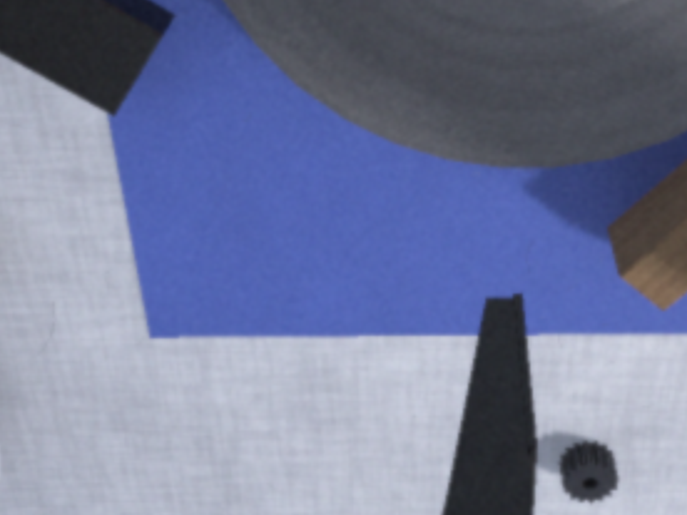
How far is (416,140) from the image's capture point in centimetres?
41.0

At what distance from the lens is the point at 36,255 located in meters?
0.485

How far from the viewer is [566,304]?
0.475m

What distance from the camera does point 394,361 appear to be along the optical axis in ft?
1.653

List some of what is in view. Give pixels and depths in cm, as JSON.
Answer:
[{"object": "block", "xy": [685, 227], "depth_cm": 40.2}]

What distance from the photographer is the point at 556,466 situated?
0.535m

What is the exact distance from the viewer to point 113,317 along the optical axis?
50.2 cm

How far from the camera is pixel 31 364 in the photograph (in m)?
0.522
